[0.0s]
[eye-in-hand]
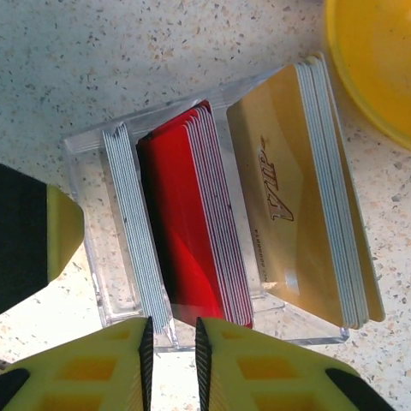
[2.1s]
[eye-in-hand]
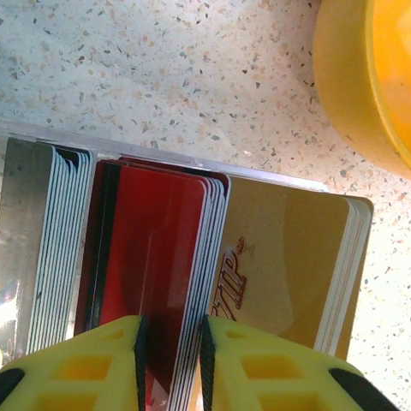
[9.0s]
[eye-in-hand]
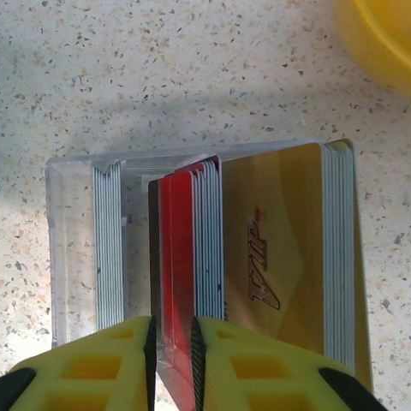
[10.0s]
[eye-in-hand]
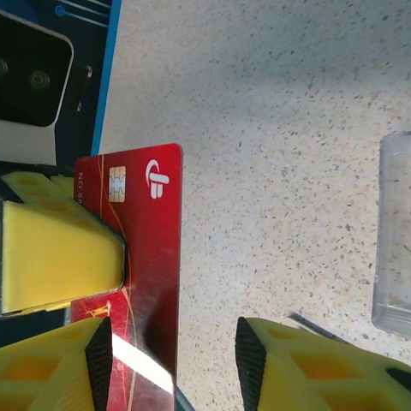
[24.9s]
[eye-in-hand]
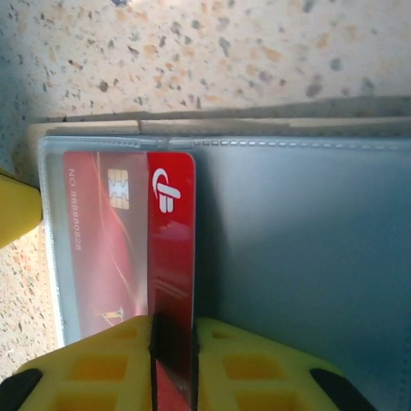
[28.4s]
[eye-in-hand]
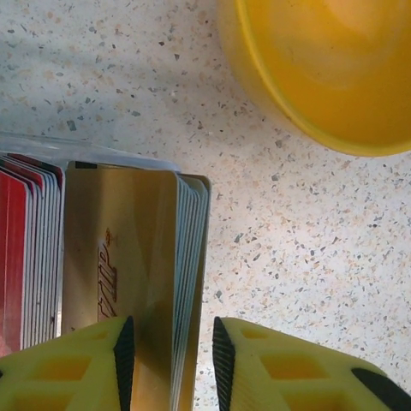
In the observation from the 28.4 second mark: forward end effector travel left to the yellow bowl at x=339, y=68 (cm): 10.1
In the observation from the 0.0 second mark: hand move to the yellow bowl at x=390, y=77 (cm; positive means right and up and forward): [+10.7, +5.8, +10.6]
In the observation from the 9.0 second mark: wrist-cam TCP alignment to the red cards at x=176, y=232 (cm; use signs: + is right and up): [+0.1, +1.3]
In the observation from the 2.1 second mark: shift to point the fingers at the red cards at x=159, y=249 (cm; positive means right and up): [-0.4, +2.4]
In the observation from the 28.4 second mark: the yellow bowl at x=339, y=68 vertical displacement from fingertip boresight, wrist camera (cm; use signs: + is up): +6.3
